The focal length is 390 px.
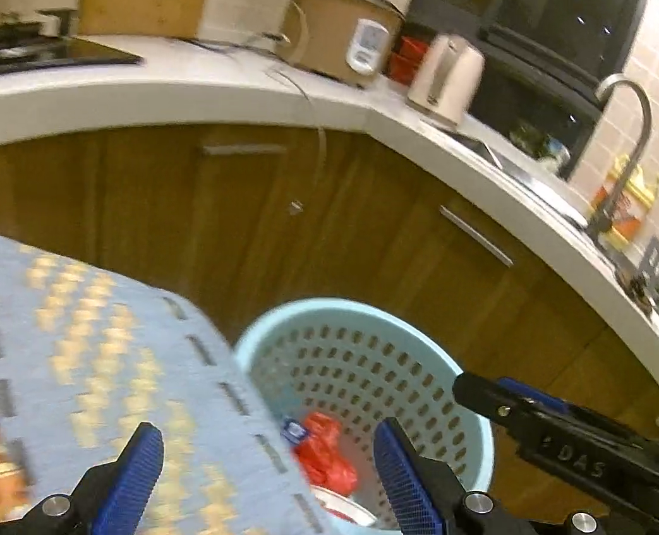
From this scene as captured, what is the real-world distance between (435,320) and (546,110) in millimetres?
787

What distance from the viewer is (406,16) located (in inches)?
44.29

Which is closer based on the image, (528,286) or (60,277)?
(60,277)

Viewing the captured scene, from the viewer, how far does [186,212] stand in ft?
1.66

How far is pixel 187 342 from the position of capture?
23.1cm

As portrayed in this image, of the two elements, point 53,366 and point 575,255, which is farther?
point 575,255

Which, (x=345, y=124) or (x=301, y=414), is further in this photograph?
(x=345, y=124)

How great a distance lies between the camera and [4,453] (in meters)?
0.11

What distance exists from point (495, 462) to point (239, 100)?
2.408ft

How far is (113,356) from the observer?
0.19 metres

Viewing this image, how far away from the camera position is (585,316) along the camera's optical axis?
495 millimetres

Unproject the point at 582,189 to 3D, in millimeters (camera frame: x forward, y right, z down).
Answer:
(910, 711, -245)

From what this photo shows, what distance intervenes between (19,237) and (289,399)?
1.264ft

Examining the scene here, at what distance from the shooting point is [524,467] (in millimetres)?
591

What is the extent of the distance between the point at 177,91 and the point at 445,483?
41.9cm

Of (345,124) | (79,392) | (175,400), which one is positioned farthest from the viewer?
(345,124)

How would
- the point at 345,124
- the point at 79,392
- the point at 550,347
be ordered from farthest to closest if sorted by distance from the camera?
the point at 345,124 > the point at 550,347 > the point at 79,392

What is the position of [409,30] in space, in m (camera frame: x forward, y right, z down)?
(1.132, 0.298, -0.812)

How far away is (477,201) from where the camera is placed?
57.0cm

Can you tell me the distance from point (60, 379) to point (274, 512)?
137 mm

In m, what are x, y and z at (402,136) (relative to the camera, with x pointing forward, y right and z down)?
(0.620, 0.126, -0.221)

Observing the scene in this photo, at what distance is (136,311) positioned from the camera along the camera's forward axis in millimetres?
229

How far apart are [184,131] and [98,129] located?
0.11 metres
